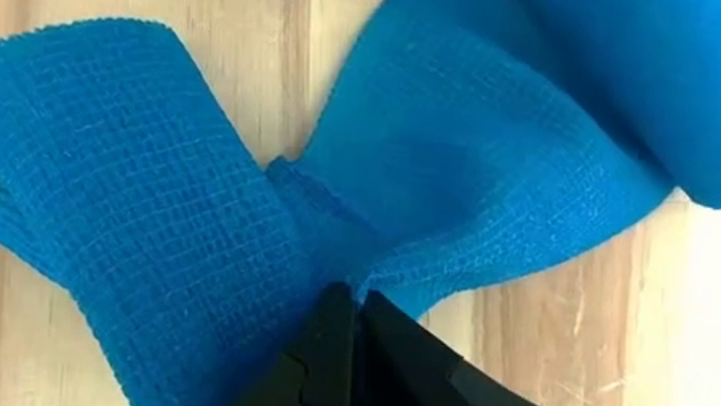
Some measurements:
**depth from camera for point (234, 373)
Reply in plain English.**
From the lens, point (234, 373) is about 9.7 cm away.

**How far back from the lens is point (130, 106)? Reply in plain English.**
The distance from the camera to point (130, 106) is 9.9 cm.

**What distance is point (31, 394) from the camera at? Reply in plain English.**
Relative to the camera, point (31, 394) sits at a depth of 11.4 cm.

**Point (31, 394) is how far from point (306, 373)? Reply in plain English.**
The direct distance between point (306, 373) and point (31, 394) works out to 8.8 cm.

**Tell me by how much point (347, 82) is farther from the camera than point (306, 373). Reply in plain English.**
With point (306, 373) set to zero depth, point (347, 82) sits at 6.6 cm.

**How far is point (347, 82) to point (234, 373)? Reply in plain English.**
distance from point (347, 82) to point (234, 373) is roughly 7.6 cm

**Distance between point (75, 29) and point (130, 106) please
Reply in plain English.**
Point (75, 29) and point (130, 106) sit about 1.9 cm from each other.

